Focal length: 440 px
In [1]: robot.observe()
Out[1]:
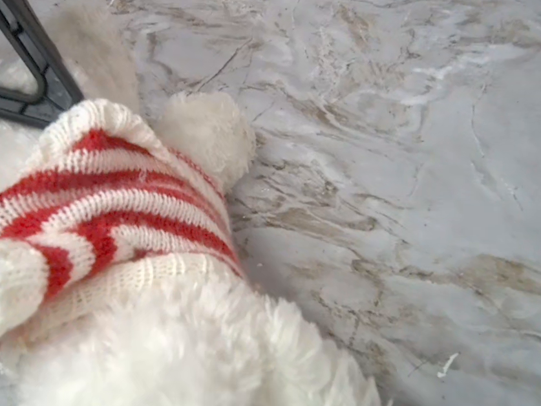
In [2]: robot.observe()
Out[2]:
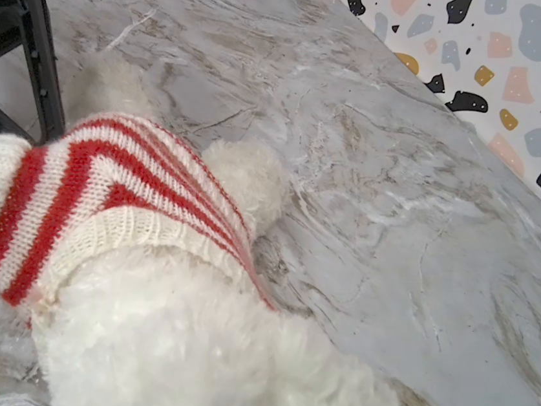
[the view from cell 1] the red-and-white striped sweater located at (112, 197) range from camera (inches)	5
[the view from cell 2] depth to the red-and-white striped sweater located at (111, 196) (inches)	6
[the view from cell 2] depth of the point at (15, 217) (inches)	6
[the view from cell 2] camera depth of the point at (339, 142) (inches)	18
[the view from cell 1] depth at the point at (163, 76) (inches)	15
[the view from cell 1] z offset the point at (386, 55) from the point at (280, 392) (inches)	13
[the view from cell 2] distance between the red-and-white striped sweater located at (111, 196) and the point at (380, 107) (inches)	17
